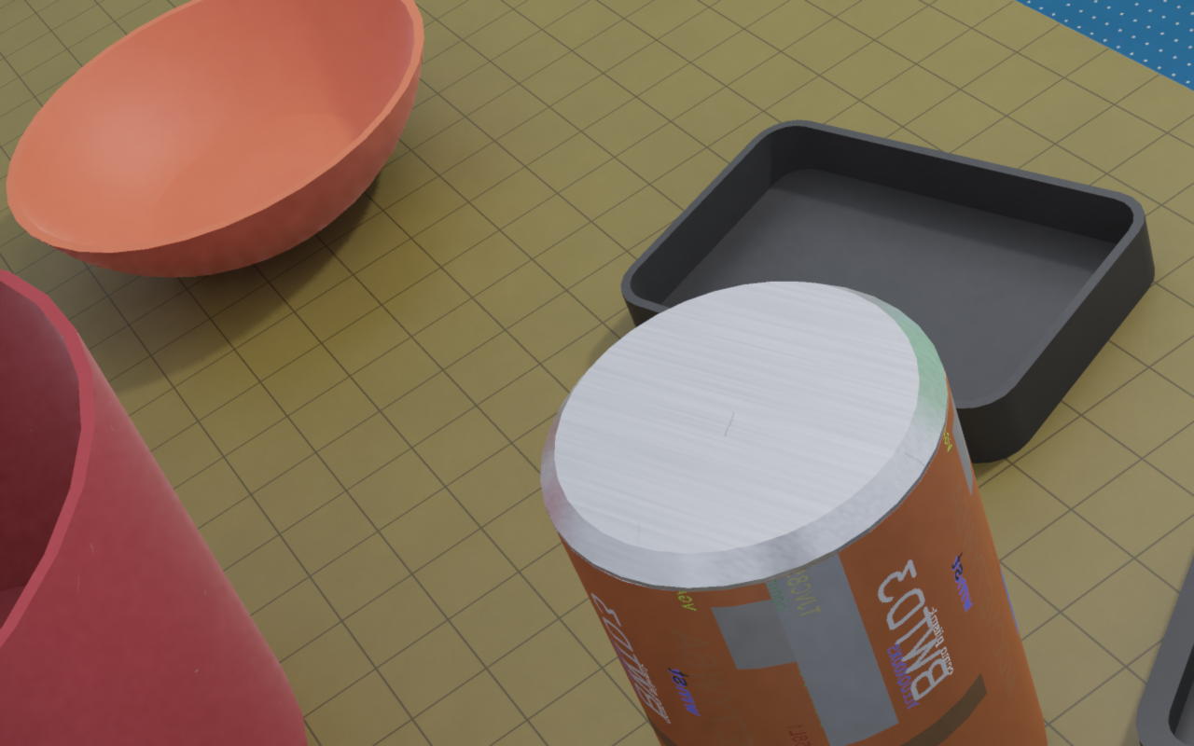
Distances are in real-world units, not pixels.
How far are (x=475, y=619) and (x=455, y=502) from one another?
1.68 inches

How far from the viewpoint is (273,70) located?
69.3cm

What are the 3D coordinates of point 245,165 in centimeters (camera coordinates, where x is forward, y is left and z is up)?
(67.6, 11.6, 6.8)

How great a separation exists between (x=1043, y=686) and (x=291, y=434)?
0.765 ft

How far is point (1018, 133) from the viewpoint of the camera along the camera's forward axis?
568mm

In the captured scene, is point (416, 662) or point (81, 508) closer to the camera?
point (81, 508)

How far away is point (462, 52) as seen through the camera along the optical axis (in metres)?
0.692

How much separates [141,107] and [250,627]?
0.883ft

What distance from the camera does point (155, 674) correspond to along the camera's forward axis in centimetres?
41.0

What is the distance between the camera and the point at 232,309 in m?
0.626

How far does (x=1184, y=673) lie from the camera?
0.411m

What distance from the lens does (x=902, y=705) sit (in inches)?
14.24

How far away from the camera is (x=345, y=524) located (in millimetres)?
539

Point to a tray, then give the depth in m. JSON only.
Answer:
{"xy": [925, 251], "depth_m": 0.540}

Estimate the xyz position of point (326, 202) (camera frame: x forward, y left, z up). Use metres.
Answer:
(0.604, 0.079, 0.050)

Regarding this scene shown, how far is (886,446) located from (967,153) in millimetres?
245

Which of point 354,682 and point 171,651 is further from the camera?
point 354,682

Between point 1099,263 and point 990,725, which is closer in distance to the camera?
point 990,725
